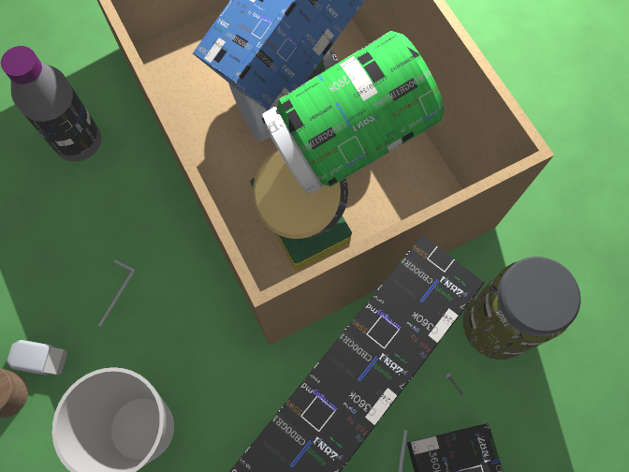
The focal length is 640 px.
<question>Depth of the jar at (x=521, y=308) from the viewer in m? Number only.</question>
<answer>0.499</answer>
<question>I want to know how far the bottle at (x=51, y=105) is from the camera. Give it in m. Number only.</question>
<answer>0.585</answer>
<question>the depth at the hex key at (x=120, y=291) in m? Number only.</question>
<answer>0.635</answer>
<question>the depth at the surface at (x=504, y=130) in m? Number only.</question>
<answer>0.536</answer>
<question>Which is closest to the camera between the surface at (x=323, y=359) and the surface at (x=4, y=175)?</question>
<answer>surface at (x=323, y=359)</answer>
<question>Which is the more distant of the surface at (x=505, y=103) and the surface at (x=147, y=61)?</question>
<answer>surface at (x=147, y=61)</answer>
